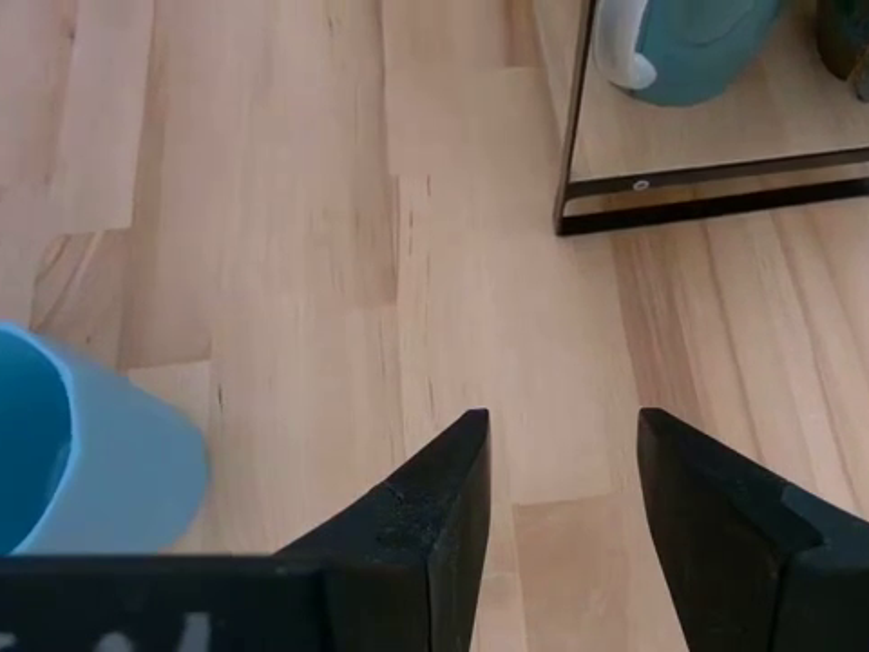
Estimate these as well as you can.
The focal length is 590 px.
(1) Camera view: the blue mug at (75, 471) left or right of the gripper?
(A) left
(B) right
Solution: (A)
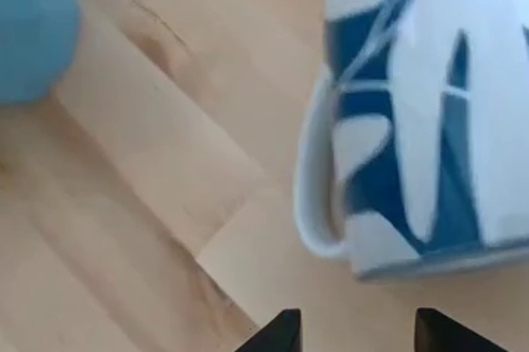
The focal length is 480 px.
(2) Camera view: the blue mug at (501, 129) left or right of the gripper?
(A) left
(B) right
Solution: (B)
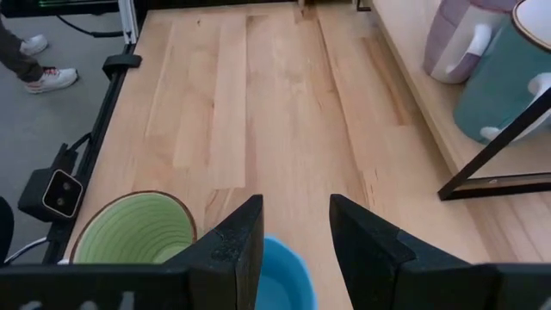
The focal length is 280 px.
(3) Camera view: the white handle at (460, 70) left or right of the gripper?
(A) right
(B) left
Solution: (A)
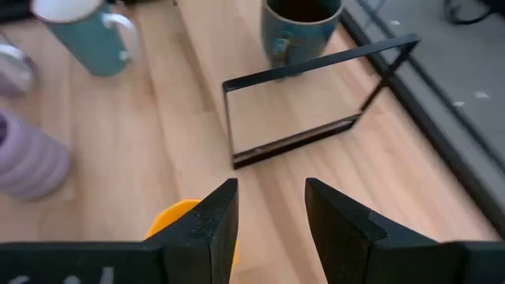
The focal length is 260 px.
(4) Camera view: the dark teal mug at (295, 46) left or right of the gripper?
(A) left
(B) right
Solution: (B)
